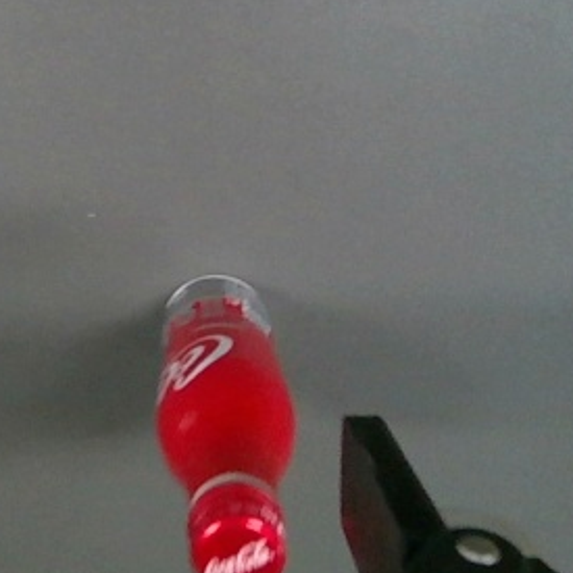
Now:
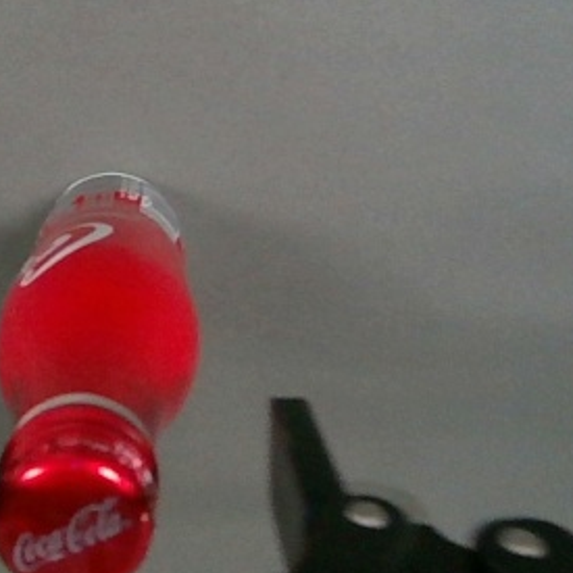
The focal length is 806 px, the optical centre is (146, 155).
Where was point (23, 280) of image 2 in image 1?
[176, 384]
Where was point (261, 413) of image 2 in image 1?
[330, 455]
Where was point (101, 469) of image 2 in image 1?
[251, 524]
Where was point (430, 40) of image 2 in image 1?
[460, 170]
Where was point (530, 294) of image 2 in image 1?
[543, 363]
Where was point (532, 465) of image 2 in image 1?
[547, 496]
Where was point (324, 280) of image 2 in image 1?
[378, 353]
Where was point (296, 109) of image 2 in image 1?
[356, 225]
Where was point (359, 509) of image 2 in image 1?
on the gripper
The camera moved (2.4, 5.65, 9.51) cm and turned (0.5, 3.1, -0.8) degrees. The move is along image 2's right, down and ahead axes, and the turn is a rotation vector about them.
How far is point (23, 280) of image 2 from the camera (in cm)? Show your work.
Match in image 1: (176, 384)
Lens distortion: small
With the camera's turn undone = (176, 384) rotated by (-0.5, -3.1, 0.8) degrees = (129, 392)
Disparity in y = 392 - 280 = 112 px
Pixels from centre = 392 - 155 = 237 px
Depth = (focal length × move down - pixels from centre × move ahead) / disparity = (806 × 5.65 - 237 × 9.51) / 112 = (4553.9 - 2253.87) / 112 = 2300.03 / 112 = 20.5 cm
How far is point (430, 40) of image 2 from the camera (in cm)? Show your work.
Match in image 1: (460, 170)
Lens distortion: small
With the camera's turn undone = (460, 170) rotated by (-0.5, -3.1, 0.8) degrees = (411, 181)
Disparity in y = 181 - 40 = 141 px
Pixels from centre = 181 - 155 = 26 px
Depth = (focal length × move down - pixels from centre × move ahead) / disparity = (806 × 5.65 - 26 × 9.51) / 141 = (4553.9 - 247.26) / 141 = 4306.64 / 141 = 30.5 cm
